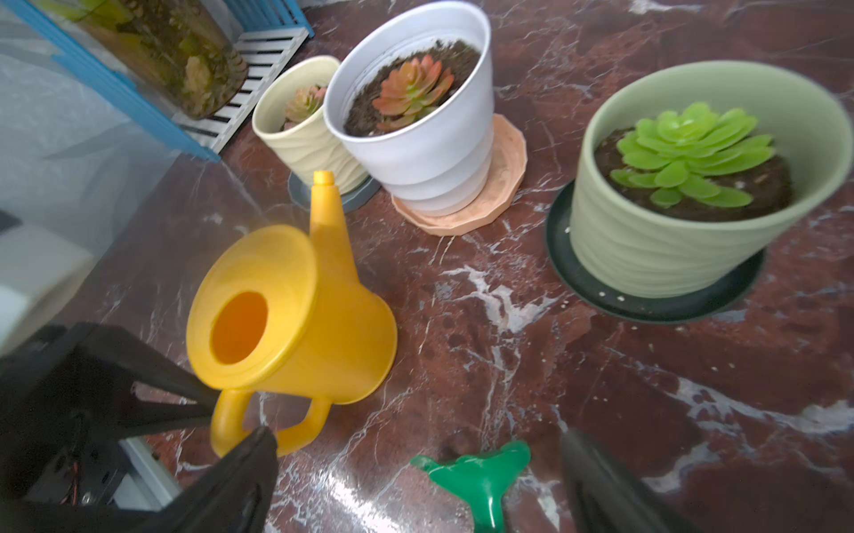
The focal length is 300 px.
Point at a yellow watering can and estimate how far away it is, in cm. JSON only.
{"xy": [289, 330], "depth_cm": 15.7}
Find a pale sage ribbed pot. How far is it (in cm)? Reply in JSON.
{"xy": [650, 254], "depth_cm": 16.1}
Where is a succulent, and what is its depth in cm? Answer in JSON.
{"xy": [689, 147], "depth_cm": 15.6}
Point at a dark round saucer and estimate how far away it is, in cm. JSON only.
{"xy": [686, 308], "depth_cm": 19.4}
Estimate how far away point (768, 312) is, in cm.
18.8
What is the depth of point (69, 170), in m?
0.502
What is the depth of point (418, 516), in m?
0.208
